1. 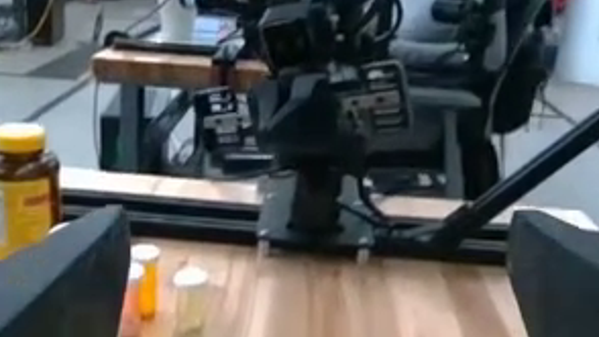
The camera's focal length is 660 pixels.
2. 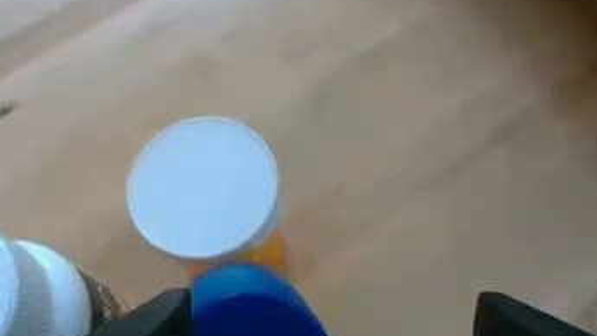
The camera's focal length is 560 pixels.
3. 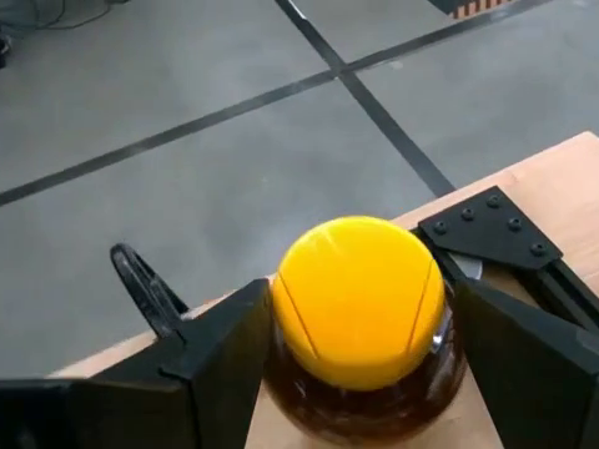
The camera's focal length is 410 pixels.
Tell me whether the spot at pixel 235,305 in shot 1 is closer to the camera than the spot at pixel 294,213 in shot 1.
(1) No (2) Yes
(2)
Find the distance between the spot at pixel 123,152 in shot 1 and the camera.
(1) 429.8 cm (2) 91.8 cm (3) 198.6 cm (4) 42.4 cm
(3)
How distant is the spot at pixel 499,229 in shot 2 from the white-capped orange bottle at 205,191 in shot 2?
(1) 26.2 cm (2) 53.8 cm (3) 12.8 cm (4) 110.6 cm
(3)
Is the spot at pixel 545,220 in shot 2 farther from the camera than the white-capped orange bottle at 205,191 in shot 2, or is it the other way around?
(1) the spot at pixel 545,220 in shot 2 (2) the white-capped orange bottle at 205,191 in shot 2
(1)
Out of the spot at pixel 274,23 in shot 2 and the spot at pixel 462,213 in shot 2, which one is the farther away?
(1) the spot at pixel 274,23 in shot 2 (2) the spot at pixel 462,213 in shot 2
(1)
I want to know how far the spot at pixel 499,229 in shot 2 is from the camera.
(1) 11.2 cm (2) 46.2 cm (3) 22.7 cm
(3)
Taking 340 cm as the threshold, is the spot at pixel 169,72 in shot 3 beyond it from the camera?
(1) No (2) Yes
(1)
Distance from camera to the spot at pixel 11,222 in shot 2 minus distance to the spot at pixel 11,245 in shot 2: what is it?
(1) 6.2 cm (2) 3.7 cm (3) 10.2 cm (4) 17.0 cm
(3)
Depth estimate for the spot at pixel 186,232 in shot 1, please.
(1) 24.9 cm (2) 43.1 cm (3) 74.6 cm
(3)
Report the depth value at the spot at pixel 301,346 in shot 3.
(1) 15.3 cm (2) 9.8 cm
(2)
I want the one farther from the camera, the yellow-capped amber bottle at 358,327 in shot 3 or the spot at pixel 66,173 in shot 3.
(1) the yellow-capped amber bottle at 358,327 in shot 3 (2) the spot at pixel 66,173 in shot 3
(2)
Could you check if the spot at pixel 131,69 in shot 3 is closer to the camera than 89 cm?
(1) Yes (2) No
(2)
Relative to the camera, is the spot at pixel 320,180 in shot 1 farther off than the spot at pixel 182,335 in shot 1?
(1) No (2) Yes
(2)
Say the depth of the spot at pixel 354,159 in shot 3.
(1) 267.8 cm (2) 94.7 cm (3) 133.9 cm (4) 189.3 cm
(3)
